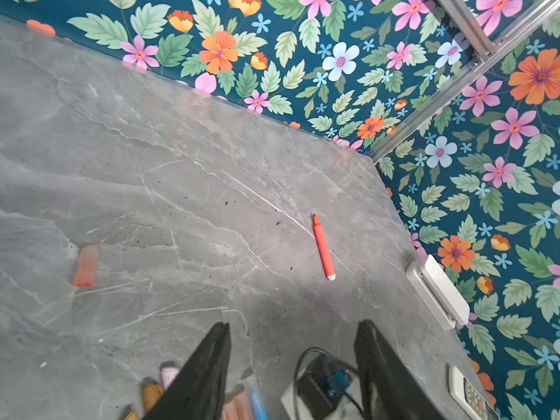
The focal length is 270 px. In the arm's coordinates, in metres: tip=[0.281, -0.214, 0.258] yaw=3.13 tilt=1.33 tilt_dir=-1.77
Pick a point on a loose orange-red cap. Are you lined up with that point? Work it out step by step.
Loose orange-red cap: at (87, 266)
Where the gripper would land, going straight down: below the picture
Offset right in the picture: about -0.085 m
Offset up in the picture: about 0.110 m
Picture right, in the arm's axes = (cos(yaw), sin(yaw)) = (cos(3.13), sin(3.13)) = (-1.000, 0.012)
Picture up, in the arm's axes = (-sin(yaw), cos(yaw)) = (-0.012, -1.000)
Move = offset right * picture right + offset up * picture up = -0.085 * (-1.000, 0.012) + 0.110 * (-0.012, -1.000) = (0.084, -0.111) m
Target = tip + move = (0.281, -0.214) + (0.084, -0.111) = (0.365, -0.325) m
Length of the move = sqrt(0.084^2 + (-0.111)^2) = 0.139 m
Lined up (within 0.02 m)? 0.139 >= 0.02, so no
